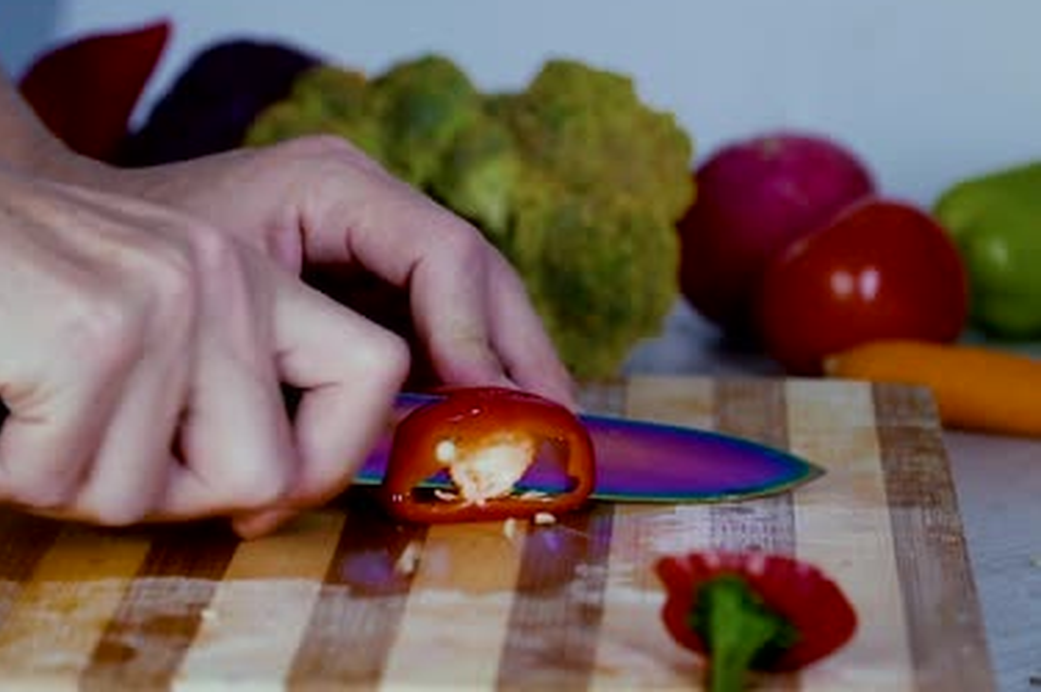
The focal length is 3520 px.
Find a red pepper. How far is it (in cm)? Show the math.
Location: (485, 458)
Edges: (386, 471), (591, 444)
Apparent size = sqrt((591 - 386)^2 + (471 - 444)^2) = 207 px
Real size ≈ 6.5 cm
Depth = focal length * real size / apparent size = 3520 * 6.5 / 207 = 110.5 cm
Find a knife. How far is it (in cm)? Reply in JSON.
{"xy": [613, 438], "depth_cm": 117.7}
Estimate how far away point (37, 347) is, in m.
0.987
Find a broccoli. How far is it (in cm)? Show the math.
Location: (530, 184)
Edges: (319, 67), (674, 267)
Apparent size = sqrt((674 - 319)^2 + (267 - 67)^2) = 407 px
Real size ≈ 15.9 cm
Depth = focal length * real size / apparent size = 3520 * 15.9 / 407 = 137.5 cm
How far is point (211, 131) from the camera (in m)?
1.434
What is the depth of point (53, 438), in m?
0.997
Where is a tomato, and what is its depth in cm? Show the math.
Location: (862, 286)
Edges: (759, 322), (956, 253)
Apparent size = sqrt((956 - 759)^2 + (322 - 253)^2) = 209 px
Real size ≈ 8.6 cm
Depth = focal length * real size / apparent size = 3520 * 8.6 / 209 = 144.8 cm
